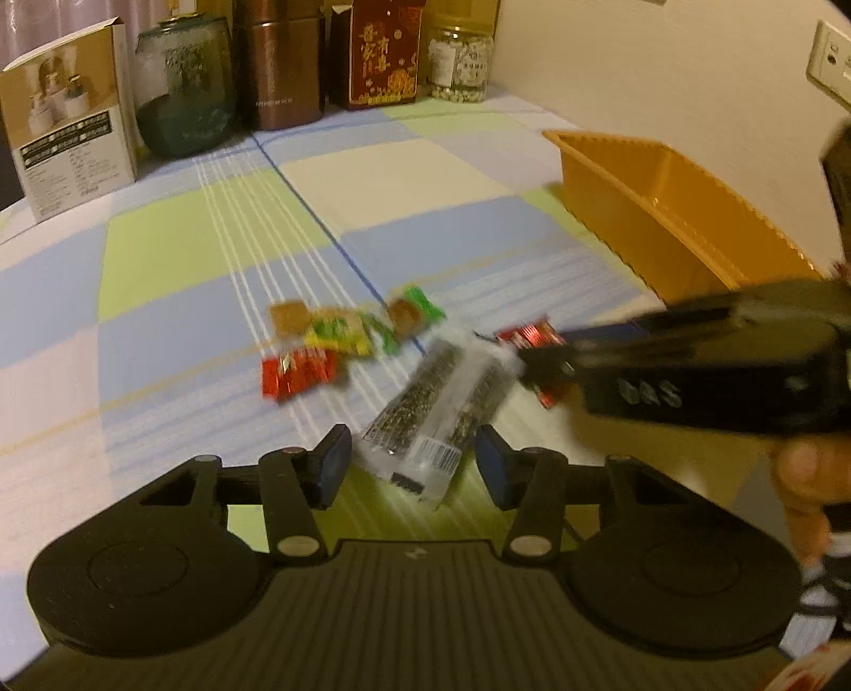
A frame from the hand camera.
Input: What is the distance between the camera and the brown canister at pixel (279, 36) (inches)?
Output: 13
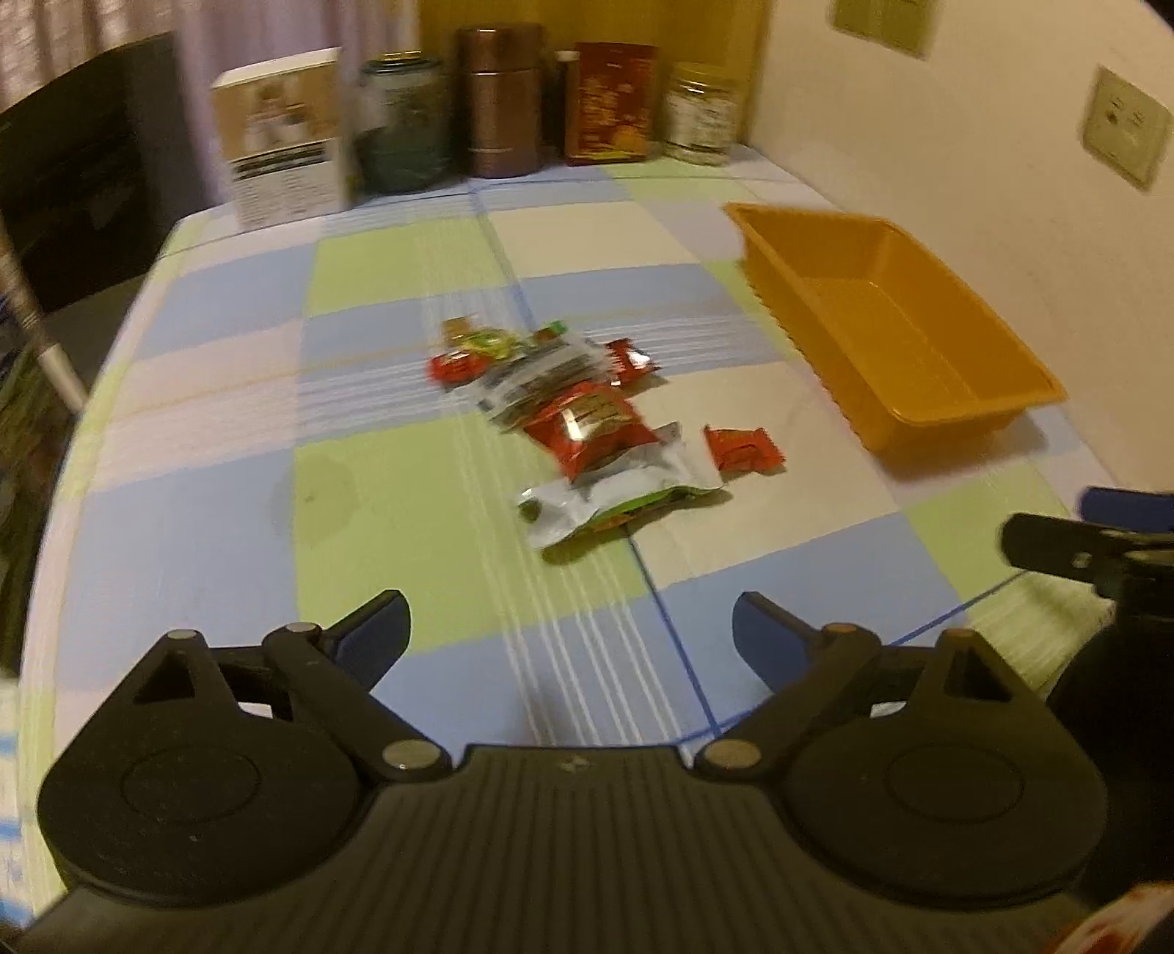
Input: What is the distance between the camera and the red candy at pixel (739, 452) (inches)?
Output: 12
